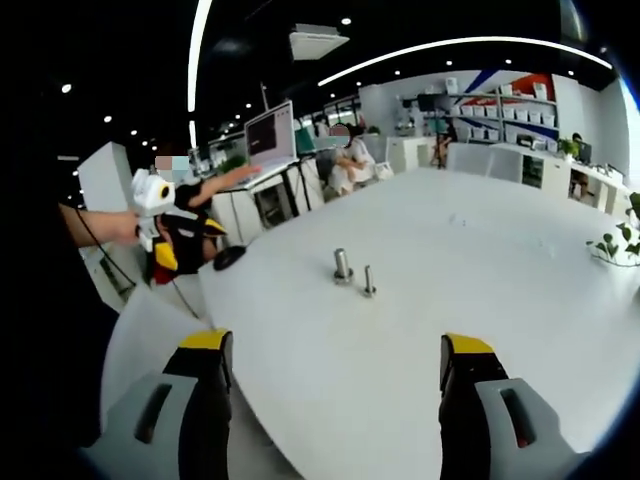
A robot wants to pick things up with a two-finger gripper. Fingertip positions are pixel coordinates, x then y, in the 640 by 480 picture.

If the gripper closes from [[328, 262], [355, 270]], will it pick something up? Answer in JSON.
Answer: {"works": true}

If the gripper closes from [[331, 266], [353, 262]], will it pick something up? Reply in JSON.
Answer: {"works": true}

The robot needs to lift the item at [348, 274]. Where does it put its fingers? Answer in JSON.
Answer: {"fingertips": [[331, 266], [353, 263]]}

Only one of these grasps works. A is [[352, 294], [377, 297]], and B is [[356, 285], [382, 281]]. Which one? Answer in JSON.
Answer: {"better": "B", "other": "misses"}

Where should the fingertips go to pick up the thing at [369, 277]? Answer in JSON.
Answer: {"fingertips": [[358, 280], [380, 284]]}

